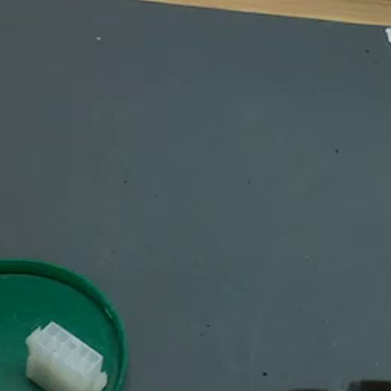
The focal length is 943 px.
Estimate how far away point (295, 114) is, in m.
0.46
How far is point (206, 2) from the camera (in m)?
0.51
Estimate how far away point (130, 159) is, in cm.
42.0
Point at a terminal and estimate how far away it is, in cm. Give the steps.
Position in the image: (66, 365)
Edges: (46, 390), (81, 341)
Size in the image = √((81 − 46)² + (390 − 341)²) = 60 px
Actual size ≈ 2.0 cm
Depth = focal length × actual size ÷ size in the image = 943 × 2.0 ÷ 60 = 31.4 cm
